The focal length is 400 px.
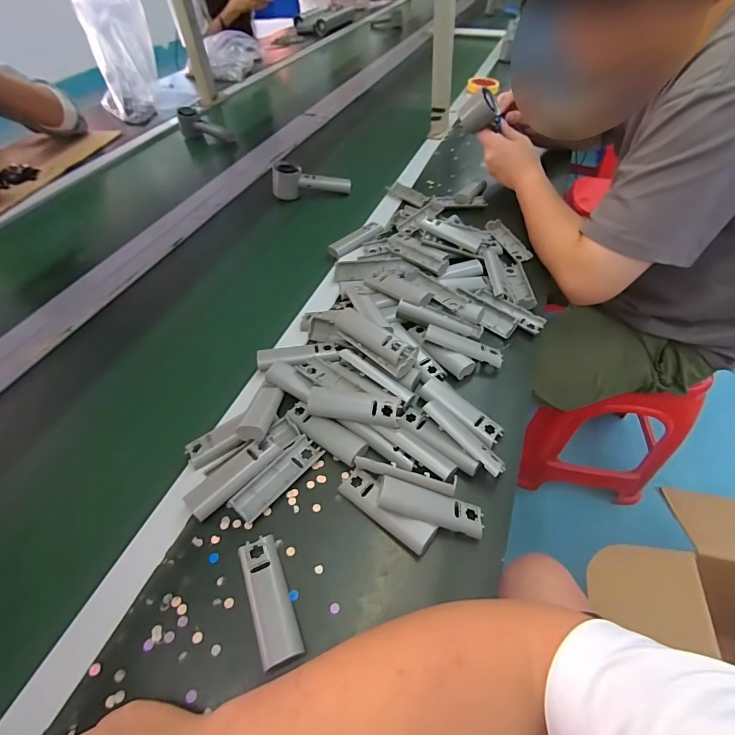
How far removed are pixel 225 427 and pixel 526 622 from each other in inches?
13.45

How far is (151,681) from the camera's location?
0.320m

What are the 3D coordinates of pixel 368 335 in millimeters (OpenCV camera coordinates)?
(1, -40, 502)

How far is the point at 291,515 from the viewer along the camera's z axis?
0.405 meters

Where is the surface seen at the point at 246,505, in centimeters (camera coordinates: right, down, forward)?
(-12.1, 13.8, 39.9)

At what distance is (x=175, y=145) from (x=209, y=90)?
0.917 feet

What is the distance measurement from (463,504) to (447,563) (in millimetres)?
56

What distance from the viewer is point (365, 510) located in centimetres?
40.0

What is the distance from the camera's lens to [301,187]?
83.9cm

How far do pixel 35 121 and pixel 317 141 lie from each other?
744mm

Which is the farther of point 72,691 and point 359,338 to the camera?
point 359,338

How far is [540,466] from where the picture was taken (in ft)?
3.784

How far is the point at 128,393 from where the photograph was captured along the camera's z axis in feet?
1.712

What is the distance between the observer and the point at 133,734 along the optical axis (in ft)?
0.830

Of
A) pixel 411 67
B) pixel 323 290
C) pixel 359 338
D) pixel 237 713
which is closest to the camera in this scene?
pixel 237 713

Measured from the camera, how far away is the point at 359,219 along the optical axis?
0.806 metres

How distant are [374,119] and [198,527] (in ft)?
4.081

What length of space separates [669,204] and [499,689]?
60.4 cm

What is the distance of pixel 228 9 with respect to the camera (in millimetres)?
1842

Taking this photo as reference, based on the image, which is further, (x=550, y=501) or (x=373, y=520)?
(x=550, y=501)

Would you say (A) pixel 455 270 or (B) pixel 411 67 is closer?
(A) pixel 455 270

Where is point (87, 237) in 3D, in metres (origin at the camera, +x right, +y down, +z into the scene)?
(-0.936, -0.434, 1.333)

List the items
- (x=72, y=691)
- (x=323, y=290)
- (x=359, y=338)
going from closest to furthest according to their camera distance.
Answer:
1. (x=72, y=691)
2. (x=359, y=338)
3. (x=323, y=290)
